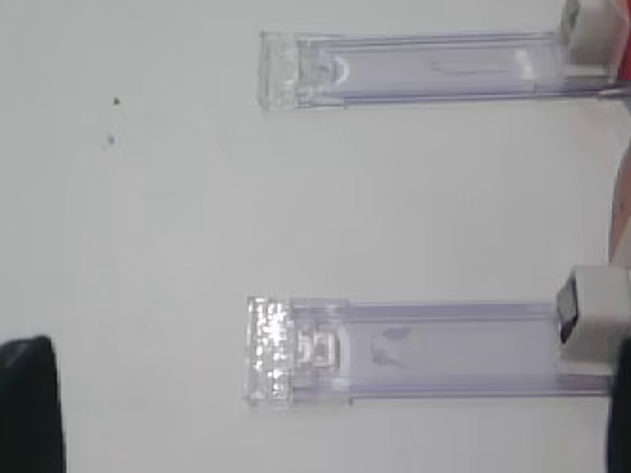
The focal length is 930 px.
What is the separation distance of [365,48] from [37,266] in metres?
0.163

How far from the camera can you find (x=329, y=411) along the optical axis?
325 millimetres

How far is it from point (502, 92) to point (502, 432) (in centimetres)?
14.2

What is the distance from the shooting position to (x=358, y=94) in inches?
15.30

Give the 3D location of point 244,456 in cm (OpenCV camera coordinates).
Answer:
(-2.4, 7.3, 32.0)

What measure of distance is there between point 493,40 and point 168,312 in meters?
0.179

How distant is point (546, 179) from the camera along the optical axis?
1.188ft

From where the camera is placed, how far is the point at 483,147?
0.372 m

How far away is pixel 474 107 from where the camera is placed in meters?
0.381

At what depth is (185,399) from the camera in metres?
0.331

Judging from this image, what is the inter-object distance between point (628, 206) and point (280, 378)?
131 mm

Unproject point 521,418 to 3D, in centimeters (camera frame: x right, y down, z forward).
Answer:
(6.9, 6.1, 31.8)

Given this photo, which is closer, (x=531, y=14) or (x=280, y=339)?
(x=280, y=339)

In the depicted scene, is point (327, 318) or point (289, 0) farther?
point (289, 0)

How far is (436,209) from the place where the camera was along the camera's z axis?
1.179 ft

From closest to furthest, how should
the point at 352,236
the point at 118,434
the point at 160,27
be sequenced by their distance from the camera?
the point at 118,434
the point at 352,236
the point at 160,27

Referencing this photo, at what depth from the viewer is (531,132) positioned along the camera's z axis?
373 mm

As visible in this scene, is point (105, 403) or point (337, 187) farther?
point (337, 187)

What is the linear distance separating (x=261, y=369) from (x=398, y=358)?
4.8 centimetres

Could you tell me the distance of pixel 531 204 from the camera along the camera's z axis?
35.7 centimetres

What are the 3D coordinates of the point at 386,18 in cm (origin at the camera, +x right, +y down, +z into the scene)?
(3.2, -9.7, 40.7)

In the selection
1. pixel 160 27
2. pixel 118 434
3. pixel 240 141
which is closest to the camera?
pixel 118 434

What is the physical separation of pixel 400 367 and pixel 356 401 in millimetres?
19
